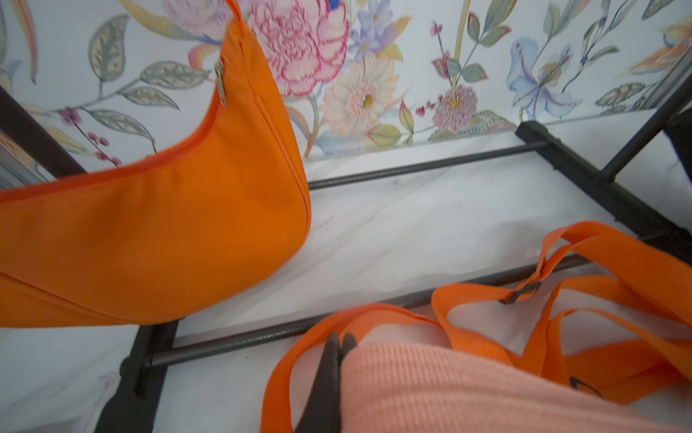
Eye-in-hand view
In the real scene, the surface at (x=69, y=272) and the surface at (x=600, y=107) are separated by 87 cm, point to point.
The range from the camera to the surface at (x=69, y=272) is 16 cm.
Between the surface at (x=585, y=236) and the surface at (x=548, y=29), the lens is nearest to the surface at (x=585, y=236).
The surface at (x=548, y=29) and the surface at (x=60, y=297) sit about 67 cm from each other.
